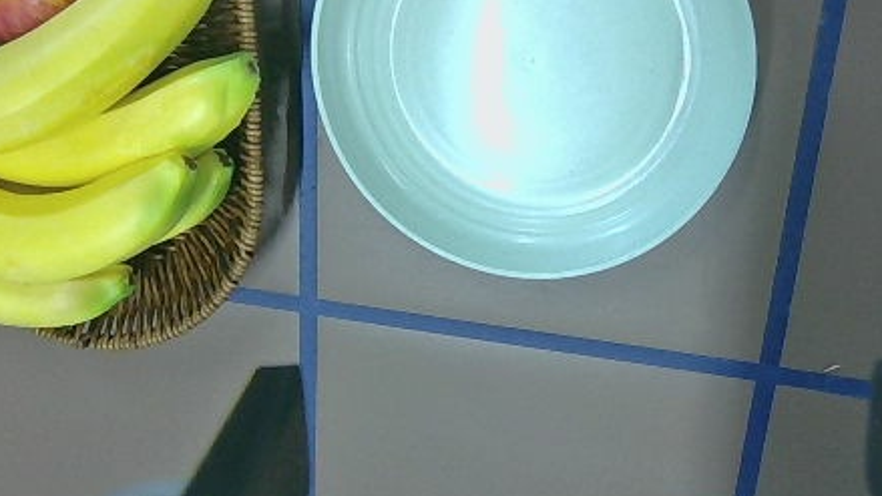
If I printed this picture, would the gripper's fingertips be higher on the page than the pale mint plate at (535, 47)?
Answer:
no
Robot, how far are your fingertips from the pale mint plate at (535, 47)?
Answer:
279 millimetres
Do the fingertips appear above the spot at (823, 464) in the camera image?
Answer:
yes
